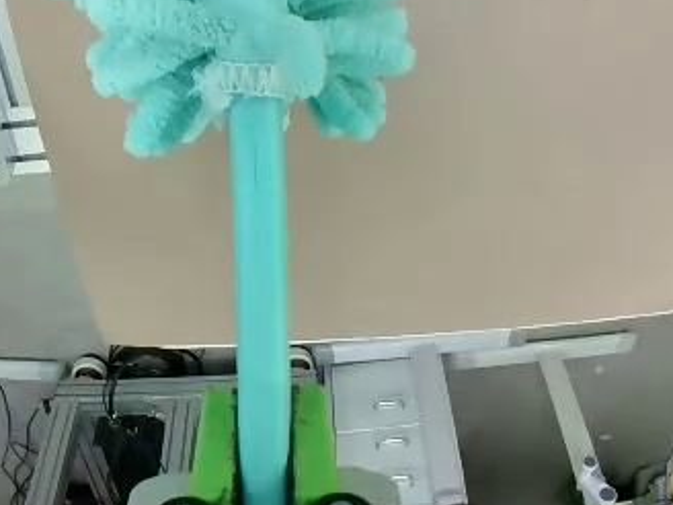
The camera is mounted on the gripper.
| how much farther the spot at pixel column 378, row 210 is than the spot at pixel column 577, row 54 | 2.4 in |
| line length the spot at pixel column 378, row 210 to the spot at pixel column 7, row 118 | 10.0 in |
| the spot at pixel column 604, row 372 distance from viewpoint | 61.7 in |
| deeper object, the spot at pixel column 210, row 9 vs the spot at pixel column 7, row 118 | the spot at pixel column 7, row 118 |
